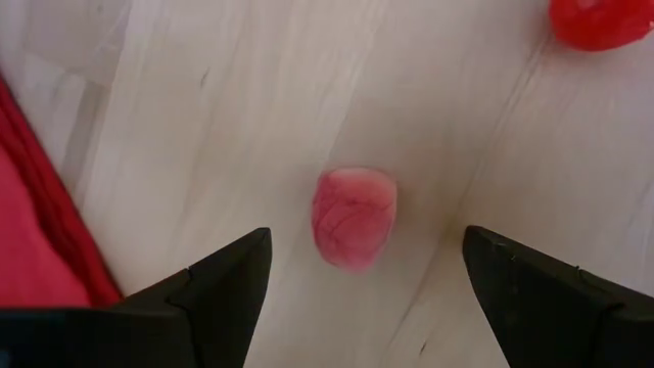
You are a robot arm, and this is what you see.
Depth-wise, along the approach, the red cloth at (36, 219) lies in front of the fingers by 0.8 in.
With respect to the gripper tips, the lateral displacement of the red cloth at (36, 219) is 4.9 in left.
